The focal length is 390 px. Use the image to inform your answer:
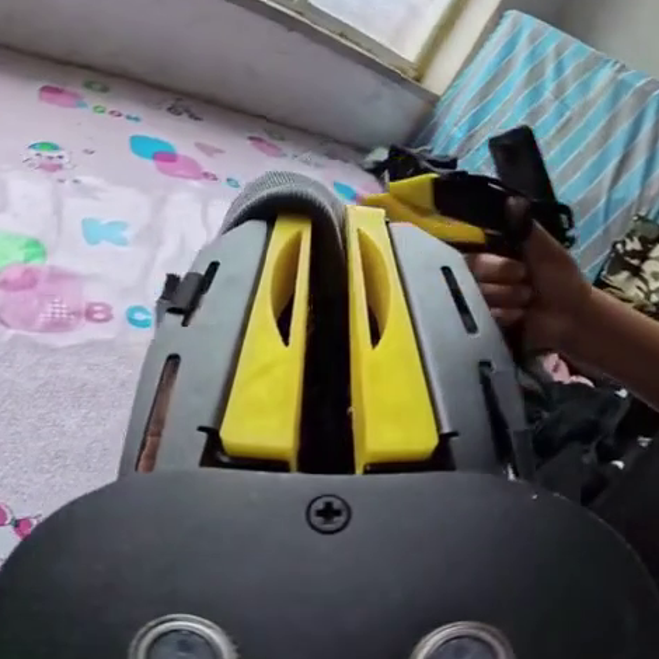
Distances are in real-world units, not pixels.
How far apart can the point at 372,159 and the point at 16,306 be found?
1.75 meters

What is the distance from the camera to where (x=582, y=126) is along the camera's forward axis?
4.495 feet

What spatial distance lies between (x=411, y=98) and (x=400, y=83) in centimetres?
15.3

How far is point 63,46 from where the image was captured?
0.95 meters

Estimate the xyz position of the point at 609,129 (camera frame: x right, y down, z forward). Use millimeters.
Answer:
(1234, -766, 1287)

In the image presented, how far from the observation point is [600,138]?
1.32m

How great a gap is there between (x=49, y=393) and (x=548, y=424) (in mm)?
966

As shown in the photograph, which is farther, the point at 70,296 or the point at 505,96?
the point at 505,96

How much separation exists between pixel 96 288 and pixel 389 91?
73.15 inches

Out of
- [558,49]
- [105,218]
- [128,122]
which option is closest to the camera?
[105,218]

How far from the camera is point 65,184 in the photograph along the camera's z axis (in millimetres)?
669

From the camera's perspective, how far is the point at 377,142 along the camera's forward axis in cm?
206.7

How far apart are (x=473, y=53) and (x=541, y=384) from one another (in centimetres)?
187.3

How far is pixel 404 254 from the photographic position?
0.10 meters

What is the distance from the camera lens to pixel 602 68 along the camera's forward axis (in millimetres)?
1240

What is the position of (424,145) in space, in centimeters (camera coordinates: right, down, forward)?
(55.3, -101.9, 201.3)

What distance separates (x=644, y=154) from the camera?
1.21 meters

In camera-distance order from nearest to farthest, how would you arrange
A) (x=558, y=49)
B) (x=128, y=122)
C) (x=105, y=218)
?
1. (x=105, y=218)
2. (x=128, y=122)
3. (x=558, y=49)

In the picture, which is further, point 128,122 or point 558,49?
point 558,49

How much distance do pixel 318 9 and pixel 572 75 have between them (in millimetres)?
1269

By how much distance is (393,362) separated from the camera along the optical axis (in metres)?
0.08

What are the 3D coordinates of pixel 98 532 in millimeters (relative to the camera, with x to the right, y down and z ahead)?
(-34, 34, 52)

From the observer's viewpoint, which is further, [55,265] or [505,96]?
[505,96]
